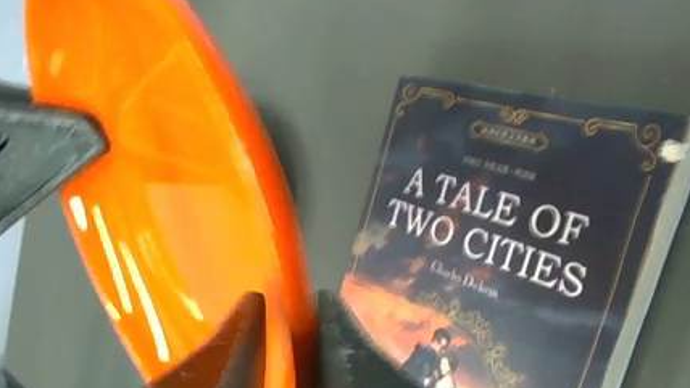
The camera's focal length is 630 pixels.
If the book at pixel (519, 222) were pushed sideways toward the image's middle, would it go left or right?
[A] left
[B] right
=> A
Would swinging the camera left bring the book closer to the middle of the image?
[A] no
[B] yes
=> A
